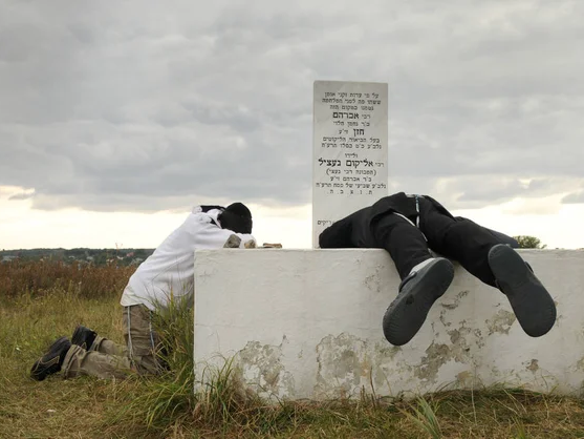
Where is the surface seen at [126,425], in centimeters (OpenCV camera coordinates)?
(-97, 121, 375)

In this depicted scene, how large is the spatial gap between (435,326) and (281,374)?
1.00m

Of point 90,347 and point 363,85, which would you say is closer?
point 90,347

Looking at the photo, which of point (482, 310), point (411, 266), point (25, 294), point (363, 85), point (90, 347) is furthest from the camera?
point (25, 294)

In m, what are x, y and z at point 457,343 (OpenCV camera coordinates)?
(1.04, 0.78, 4.01)

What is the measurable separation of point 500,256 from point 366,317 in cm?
96

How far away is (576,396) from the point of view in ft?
13.7

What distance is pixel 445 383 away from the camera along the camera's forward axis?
13.1 ft

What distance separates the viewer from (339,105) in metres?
6.67

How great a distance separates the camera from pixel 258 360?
3.84 metres

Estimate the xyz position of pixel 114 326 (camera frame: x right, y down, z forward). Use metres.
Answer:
(-1.93, 1.16, 6.98)

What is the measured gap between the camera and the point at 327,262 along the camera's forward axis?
387 centimetres

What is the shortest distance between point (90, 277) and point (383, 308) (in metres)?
8.08

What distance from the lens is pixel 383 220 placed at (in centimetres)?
388

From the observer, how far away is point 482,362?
4058 mm

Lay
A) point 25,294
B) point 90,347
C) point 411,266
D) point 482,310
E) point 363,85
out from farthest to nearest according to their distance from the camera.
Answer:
point 25,294 > point 363,85 > point 90,347 > point 482,310 > point 411,266

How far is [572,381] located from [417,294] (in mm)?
1741

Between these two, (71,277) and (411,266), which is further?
(71,277)

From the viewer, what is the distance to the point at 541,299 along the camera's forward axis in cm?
325

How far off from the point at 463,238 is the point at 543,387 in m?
1.30

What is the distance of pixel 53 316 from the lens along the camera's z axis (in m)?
8.10

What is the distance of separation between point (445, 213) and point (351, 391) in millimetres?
1237

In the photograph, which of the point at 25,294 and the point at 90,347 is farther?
the point at 25,294
